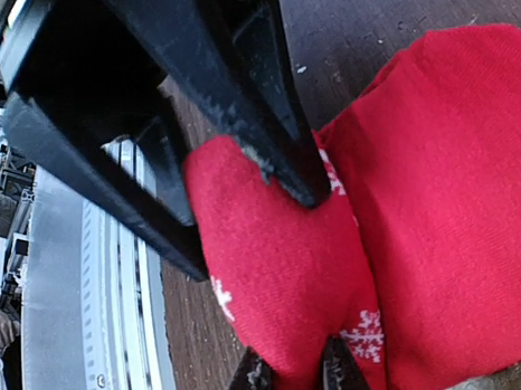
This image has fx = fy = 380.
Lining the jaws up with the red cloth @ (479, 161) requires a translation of 1.6 inches to the right and 2.1 inches up.
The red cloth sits 3.1 inches from the camera.
